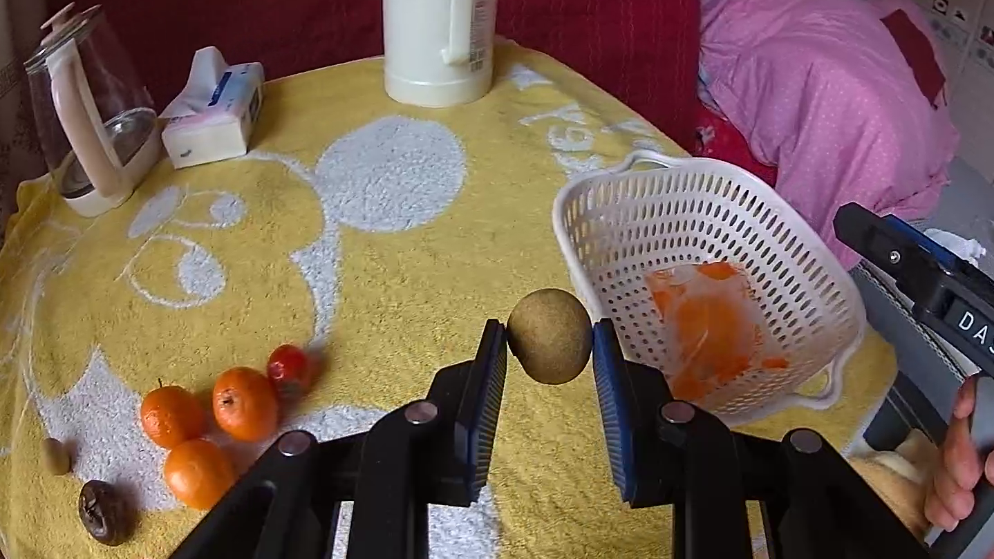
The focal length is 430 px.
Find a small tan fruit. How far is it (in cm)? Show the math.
Position in the image: (551, 323)
Opposite edges: (526, 296), (578, 374)
Apparent span = sqrt((578 - 526)^2 + (374 - 296)^2) = 94 px
Physical span ≈ 2.8 cm
Distance from the camera = focal length * physical span / apparent span = 430 * 2.8 / 94 = 12.8 cm
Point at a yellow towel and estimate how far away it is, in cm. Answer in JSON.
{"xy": [370, 230], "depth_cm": 28.7}
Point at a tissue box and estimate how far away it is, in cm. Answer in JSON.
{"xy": [213, 133], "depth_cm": 30.0}
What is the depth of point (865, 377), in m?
0.235
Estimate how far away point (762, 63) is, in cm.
107.8
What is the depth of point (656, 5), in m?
1.031
